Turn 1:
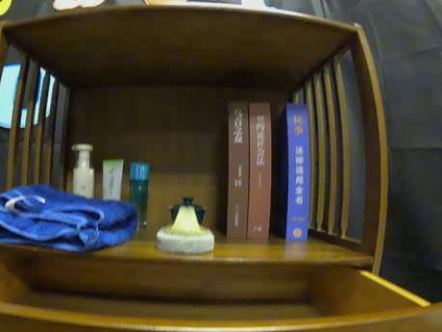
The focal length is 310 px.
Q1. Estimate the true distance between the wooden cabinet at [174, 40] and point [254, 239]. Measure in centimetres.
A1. about 40.3cm

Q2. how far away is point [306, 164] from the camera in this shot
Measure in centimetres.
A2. about 53.8cm

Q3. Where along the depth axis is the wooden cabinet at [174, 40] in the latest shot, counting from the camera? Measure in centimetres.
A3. about 49.2cm

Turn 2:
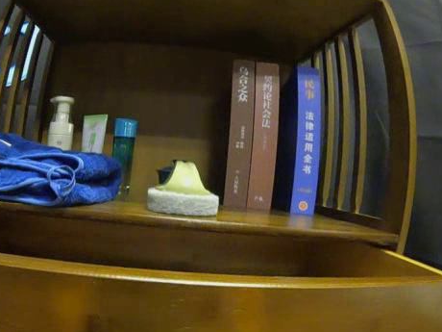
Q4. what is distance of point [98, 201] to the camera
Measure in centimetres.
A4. about 31.9cm

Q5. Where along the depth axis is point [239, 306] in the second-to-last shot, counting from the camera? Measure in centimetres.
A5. about 44.8cm

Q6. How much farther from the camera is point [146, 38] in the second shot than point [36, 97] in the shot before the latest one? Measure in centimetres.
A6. 9.4cm

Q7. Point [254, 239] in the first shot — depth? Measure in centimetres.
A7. about 50.8cm

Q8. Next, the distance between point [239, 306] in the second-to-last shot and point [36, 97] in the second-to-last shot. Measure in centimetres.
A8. about 55.4cm

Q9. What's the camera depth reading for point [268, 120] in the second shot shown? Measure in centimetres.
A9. about 48.8cm

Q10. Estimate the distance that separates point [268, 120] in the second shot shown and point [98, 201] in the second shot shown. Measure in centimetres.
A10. about 29.5cm

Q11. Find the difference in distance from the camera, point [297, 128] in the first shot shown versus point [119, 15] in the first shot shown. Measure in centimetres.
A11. about 15.2cm

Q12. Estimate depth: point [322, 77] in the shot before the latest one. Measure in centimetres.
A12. about 57.8cm

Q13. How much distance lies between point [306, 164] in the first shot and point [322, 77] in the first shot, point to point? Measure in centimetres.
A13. about 20.6cm

